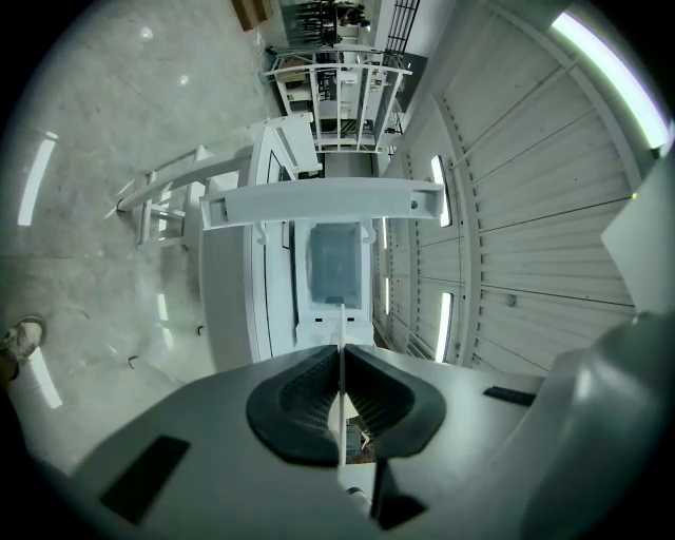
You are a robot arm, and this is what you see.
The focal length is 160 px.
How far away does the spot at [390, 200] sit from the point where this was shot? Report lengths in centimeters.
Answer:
About 12.9 cm.
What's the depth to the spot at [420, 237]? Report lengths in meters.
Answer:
3.538 m.
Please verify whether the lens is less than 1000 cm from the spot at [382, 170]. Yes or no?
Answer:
yes
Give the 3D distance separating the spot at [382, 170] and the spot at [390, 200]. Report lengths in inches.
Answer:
Best guess: 220.3 in.
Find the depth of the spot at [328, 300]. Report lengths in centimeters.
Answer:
51.9 cm, roughly.
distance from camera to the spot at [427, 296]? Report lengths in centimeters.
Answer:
Somewhere near 328.8 cm.
